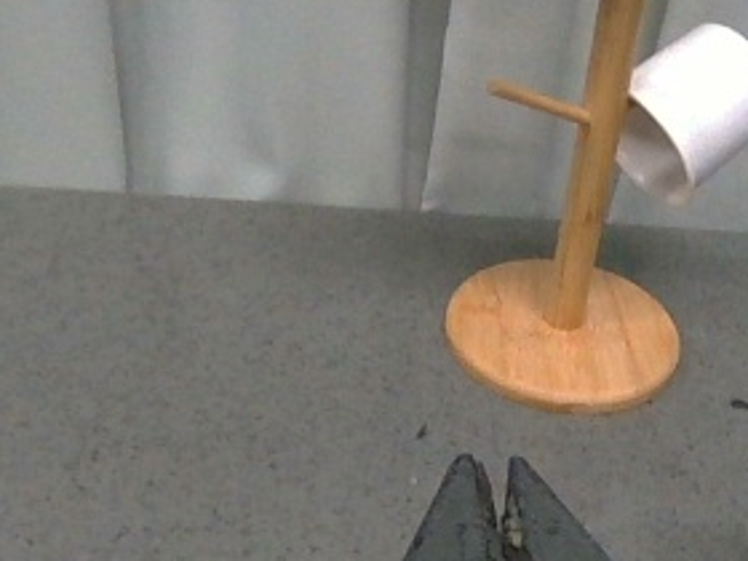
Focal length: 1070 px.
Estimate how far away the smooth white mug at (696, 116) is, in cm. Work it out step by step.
Real size ≈ 6.2 cm
Edges: (646, 63), (732, 154)
Size in the image = √((732 − 646)² + (154 − 63)²) = 125 px
Depth = focal length × real size ÷ size in the image = 1070 × 6.2 ÷ 125 = 53.1 cm
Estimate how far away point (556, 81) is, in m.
0.647
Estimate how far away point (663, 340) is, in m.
0.585
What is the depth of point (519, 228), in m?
0.700
